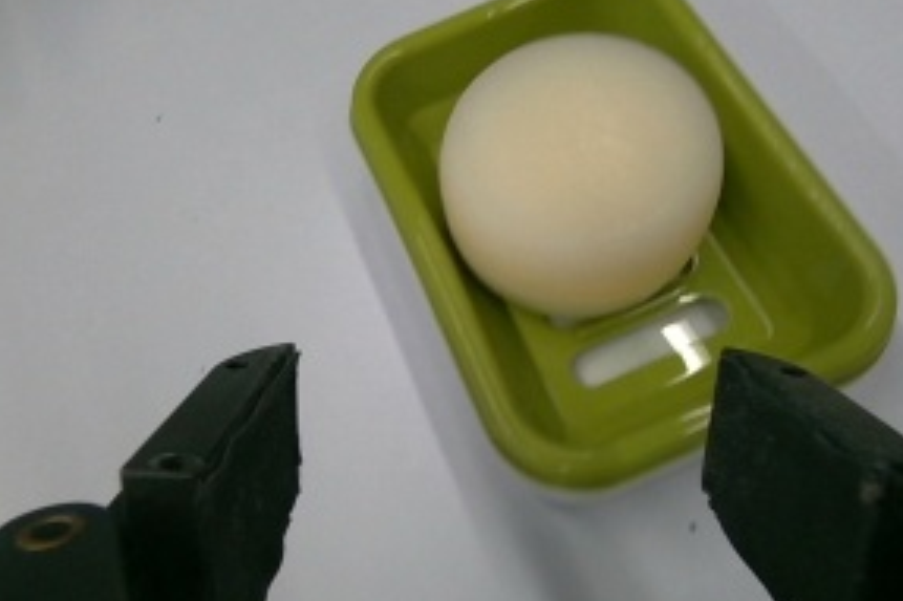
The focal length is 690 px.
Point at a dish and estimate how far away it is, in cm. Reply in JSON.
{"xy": [385, 105], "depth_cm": 18.7}
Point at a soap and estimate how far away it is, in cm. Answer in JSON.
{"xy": [580, 165], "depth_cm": 14.9}
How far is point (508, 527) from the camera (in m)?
0.171
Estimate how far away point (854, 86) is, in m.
0.203
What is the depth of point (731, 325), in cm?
17.0
